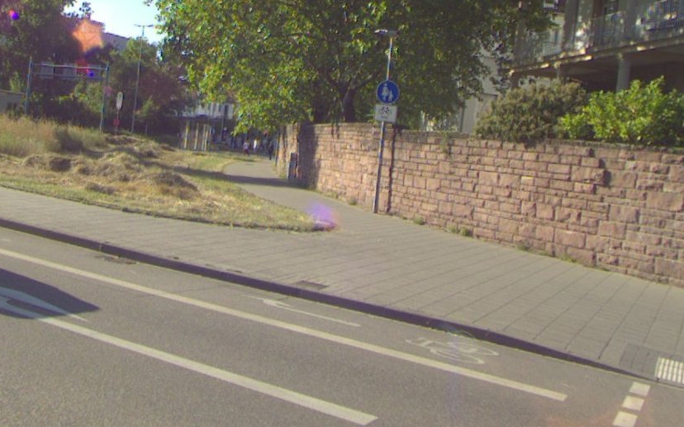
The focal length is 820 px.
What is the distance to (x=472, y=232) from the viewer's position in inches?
751

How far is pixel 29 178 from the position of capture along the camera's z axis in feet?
58.4

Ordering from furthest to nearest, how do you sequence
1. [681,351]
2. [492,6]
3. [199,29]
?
[199,29] → [492,6] → [681,351]

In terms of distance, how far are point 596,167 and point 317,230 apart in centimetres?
526

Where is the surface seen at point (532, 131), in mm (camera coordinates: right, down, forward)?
(3777, -1653, 17816)

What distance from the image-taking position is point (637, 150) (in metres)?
15.9

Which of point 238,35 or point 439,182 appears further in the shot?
point 238,35

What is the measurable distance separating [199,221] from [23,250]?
189 inches

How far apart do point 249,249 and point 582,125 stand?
26.1 ft

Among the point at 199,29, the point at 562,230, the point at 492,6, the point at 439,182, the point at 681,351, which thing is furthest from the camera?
the point at 199,29

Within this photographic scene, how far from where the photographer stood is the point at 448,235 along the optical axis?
18653mm

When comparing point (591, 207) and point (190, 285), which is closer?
point (190, 285)

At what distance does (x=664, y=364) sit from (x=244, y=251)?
5.42m

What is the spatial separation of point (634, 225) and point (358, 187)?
945 centimetres

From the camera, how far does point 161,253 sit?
10.8 meters

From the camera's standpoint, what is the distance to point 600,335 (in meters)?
9.95

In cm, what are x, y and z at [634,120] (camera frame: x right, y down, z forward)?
(533, -172, 1671)

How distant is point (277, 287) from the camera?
32.4 feet

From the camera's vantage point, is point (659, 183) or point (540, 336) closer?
point (540, 336)

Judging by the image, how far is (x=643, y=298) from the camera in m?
13.3

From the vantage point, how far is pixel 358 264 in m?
12.3

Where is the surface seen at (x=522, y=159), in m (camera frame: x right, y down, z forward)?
(3.58, -1.11, 17.87)

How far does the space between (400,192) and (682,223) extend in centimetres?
767
